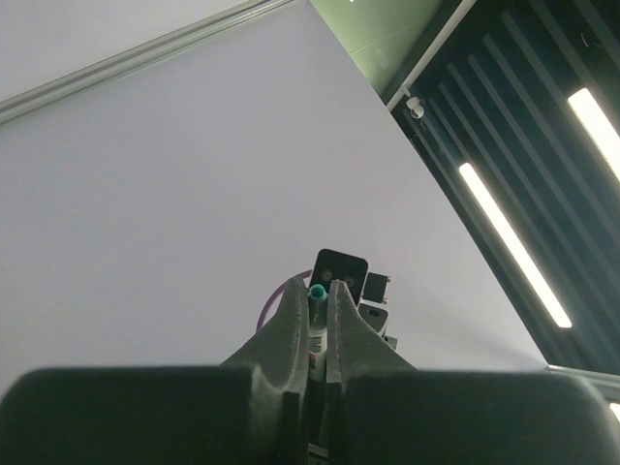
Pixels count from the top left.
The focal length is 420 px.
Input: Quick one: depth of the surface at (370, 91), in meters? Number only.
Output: 0.950
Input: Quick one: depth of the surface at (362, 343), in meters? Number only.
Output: 0.088
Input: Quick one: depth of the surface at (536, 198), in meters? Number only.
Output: 2.224
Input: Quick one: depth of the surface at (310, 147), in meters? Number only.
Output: 0.900
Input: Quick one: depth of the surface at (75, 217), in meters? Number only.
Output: 0.794
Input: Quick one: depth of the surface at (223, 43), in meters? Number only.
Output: 0.912
